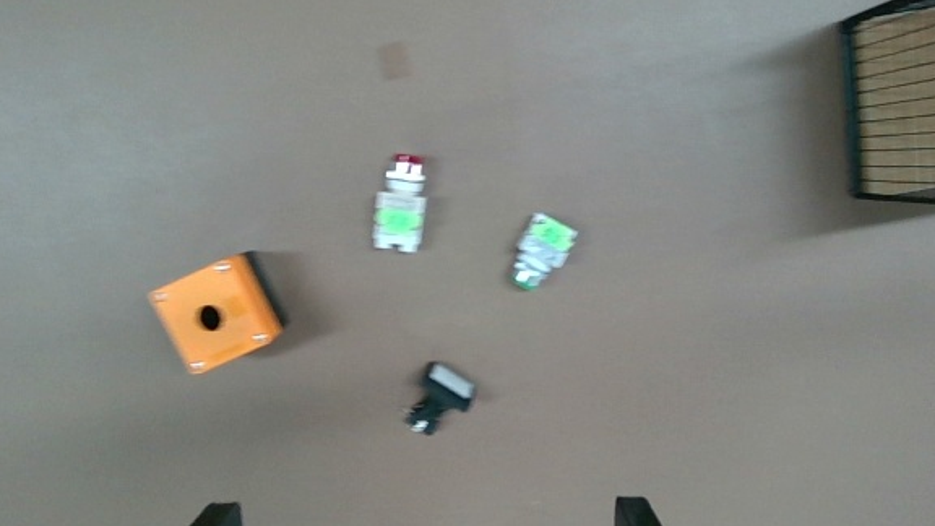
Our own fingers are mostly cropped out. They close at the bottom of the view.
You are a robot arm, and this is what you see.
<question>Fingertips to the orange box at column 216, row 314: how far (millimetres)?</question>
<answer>408 millimetres</answer>
